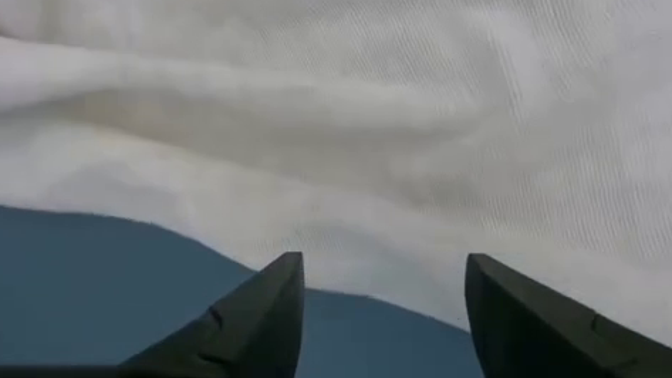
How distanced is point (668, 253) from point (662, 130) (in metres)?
0.053

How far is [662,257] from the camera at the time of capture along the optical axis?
7.58 inches

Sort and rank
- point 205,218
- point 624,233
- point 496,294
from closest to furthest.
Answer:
point 496,294
point 624,233
point 205,218

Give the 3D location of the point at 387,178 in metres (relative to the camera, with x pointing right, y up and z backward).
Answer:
(0.025, 0.005, -0.229)

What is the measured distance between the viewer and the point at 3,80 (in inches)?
10.71

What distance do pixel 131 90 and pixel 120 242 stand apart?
97 mm

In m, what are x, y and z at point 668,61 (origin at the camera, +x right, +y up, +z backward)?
(0.134, 0.051, -0.182)

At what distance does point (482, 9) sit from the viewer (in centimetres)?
20.2

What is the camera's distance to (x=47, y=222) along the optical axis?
1.038 ft

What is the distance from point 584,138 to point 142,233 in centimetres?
25.1

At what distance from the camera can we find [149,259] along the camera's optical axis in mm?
289

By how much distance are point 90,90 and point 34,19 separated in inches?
2.52

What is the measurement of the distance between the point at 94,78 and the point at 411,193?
19.7cm

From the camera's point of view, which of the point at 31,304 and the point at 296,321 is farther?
the point at 31,304

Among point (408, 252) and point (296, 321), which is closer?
point (296, 321)

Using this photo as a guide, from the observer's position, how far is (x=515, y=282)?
0.291 feet

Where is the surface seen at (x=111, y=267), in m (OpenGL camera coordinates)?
(-0.147, -0.052, -0.302)

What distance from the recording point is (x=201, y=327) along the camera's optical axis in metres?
0.068

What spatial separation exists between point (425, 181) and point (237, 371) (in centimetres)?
17.6

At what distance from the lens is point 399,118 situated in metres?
0.223

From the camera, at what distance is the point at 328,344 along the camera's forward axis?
255 millimetres

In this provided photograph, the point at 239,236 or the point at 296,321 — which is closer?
the point at 296,321

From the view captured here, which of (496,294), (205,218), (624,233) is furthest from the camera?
(205,218)
